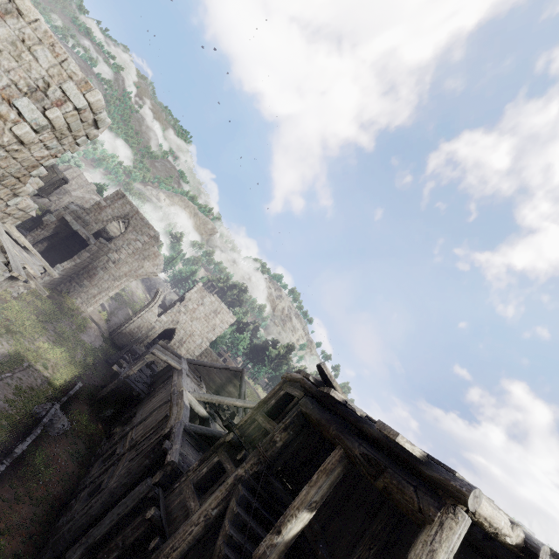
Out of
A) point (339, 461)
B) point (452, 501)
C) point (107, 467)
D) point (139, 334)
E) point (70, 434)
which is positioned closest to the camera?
point (452, 501)

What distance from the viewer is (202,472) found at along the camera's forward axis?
28.0 ft

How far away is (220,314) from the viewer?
110 ft

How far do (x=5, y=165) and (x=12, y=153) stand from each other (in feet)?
1.85

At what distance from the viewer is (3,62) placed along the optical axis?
7.04 m

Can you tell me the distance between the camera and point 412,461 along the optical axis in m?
4.73

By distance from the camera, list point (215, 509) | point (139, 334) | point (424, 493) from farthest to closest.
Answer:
point (139, 334)
point (215, 509)
point (424, 493)

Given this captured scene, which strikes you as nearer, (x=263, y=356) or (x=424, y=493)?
(x=424, y=493)

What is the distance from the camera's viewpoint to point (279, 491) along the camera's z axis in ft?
25.0

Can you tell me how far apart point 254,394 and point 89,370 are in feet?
94.8

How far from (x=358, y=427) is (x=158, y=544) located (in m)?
5.78

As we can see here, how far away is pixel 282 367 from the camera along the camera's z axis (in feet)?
217

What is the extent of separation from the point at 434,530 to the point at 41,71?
12.9m

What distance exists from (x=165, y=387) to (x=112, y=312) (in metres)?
20.7

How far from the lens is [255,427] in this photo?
29.7 feet

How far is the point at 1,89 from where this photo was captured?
702 centimetres

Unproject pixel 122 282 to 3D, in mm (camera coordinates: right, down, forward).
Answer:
(-16469, 321, 29359)

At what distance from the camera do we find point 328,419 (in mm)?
6926

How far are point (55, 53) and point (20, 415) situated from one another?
1504cm

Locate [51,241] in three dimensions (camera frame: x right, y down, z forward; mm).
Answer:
(-20695, -3456, 25422)

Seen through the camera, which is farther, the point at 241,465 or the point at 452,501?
the point at 241,465

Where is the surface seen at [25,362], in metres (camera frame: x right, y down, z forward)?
(-14.54, 4.78, 16.02)

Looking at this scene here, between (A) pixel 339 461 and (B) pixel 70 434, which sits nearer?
(A) pixel 339 461
